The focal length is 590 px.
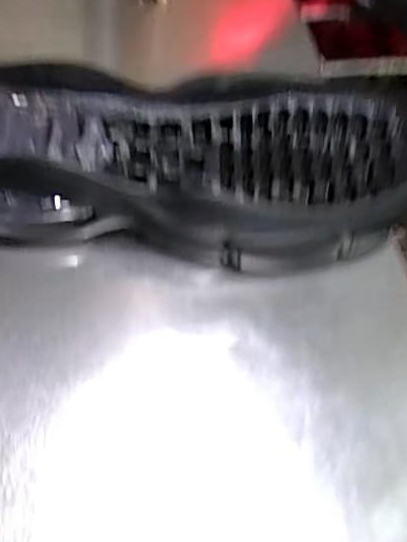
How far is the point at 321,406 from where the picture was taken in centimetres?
28.8

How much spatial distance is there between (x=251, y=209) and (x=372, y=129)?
4.32 inches

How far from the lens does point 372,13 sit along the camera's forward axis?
1.667 feet

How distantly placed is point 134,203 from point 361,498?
179 millimetres

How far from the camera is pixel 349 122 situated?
1.216 ft

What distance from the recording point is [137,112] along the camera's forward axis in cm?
34.7

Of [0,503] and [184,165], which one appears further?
[184,165]

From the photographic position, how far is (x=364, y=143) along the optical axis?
1.184 feet

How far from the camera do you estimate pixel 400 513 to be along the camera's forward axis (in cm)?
26.5

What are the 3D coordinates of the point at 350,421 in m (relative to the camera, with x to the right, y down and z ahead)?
(0.071, 0.073, 0.285)

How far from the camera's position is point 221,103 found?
1.178 ft

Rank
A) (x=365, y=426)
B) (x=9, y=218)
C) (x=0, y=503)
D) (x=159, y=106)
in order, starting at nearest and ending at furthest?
(x=0, y=503), (x=365, y=426), (x=9, y=218), (x=159, y=106)

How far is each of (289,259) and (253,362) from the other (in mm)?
61

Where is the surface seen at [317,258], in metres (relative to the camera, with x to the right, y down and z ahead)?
(0.062, -0.006, 0.328)

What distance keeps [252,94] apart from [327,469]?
21.9 cm

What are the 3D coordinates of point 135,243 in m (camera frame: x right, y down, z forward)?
(-0.038, -0.015, 0.330)

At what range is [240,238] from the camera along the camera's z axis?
0.310 m

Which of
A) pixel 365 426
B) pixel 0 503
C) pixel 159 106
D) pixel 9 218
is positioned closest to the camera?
pixel 0 503

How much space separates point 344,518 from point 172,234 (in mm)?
160

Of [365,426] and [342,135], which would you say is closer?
[365,426]

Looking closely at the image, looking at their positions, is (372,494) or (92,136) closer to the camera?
(372,494)

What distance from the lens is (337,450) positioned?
279 millimetres

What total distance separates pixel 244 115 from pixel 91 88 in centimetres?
9.2
